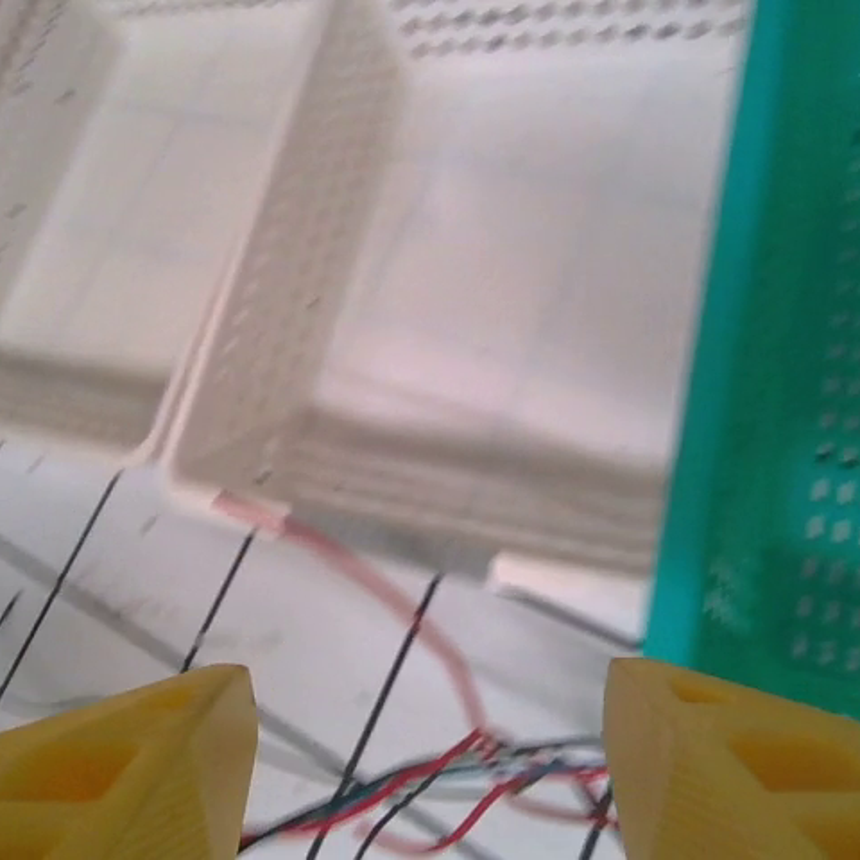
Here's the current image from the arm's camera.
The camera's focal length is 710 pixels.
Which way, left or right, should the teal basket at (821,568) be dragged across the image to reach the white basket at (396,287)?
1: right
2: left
2
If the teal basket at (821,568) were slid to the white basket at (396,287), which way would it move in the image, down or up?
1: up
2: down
1
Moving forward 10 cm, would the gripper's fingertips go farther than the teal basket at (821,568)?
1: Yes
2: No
2
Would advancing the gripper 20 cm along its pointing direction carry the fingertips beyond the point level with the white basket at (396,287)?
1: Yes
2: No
2
